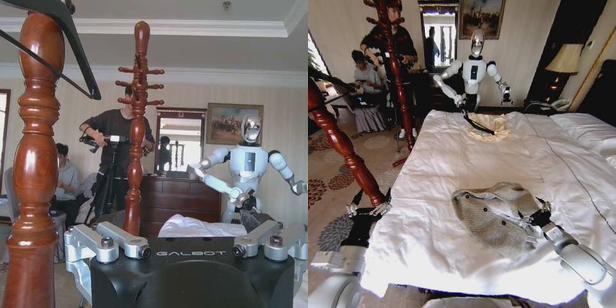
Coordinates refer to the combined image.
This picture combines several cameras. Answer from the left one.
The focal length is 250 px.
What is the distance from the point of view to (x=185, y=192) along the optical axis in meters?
3.254

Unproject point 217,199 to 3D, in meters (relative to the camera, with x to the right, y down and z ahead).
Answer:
(0.826, 0.584, 3.203)

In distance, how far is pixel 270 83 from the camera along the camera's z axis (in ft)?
11.991

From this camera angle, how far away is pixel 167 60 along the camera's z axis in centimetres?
355.5

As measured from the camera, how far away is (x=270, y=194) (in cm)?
355.1

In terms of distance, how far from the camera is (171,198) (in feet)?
10.755

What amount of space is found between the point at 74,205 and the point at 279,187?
2.811 meters

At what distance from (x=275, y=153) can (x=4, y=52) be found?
152.79 inches

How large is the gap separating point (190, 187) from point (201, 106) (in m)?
1.273

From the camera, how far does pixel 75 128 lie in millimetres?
3983

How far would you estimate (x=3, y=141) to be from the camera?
4.139m

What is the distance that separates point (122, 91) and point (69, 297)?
289.6 centimetres

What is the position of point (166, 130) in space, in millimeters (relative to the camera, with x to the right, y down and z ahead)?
(193, -346, 3759)

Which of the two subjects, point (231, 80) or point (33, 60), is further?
point (231, 80)

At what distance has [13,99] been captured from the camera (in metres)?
4.189

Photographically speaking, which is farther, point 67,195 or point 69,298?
point 67,195
